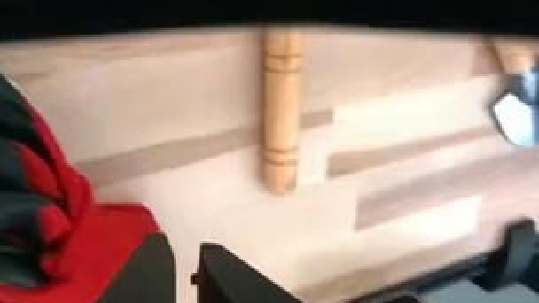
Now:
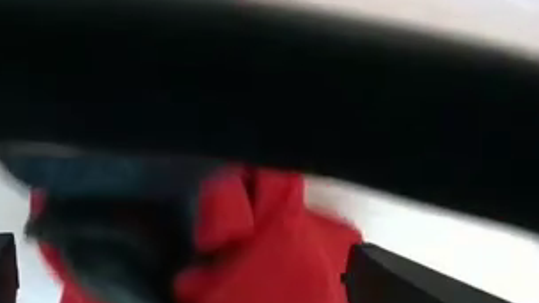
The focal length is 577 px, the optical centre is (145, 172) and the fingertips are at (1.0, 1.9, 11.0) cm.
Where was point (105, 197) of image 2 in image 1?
out of view
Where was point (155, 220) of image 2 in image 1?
[22, 234]
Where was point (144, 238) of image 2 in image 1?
[20, 243]
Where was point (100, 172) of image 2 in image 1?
out of view
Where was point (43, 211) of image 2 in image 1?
out of view
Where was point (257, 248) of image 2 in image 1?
[77, 234]
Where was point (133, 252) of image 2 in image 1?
[15, 254]
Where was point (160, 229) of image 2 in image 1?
[27, 238]
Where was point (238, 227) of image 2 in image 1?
[63, 228]
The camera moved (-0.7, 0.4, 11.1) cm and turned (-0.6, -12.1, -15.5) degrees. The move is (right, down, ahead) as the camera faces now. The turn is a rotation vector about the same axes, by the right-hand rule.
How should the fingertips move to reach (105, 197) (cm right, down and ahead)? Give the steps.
Same point in image 1: out of view, so can't triangulate
Depth ≈ 10.6 cm
Right of the camera = (x - centre x) · depth / focal length = (105 - 145) · 10.6 / 577 = -0.7 cm
Down from the camera = (y - centre y) · depth / focal length = (197 - 172) · 10.6 / 577 = 0.5 cm
From the fingertips = (right, down, depth) - fingertips = (-0.7, 0.5, 10.6) - (1.0, 1.9, 11.0) = (-1.7, -1.4, -0.4) cm
Between the fingers? maybe
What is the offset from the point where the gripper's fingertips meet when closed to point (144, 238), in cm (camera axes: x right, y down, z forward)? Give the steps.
Same point in image 1: (20, 243)
Lens distortion: small, but the shift is too small to rely on once the turn is undone
Depth ≈ 10.8 cm
Right of the camera = (x - centre x) · depth / focal length = (144 - 145) · 10.8 / 577 = 0.0 cm
Down from the camera = (y - centre y) · depth / focal length = (238 - 172) · 10.8 / 577 = 1.2 cm
From the fingertips = (right, down, depth) - fingertips = (0.0, 1.2, 10.8) - (1.0, 1.9, 11.0) = (-1.0, -0.7, -0.2) cm
Between the fingers? yes
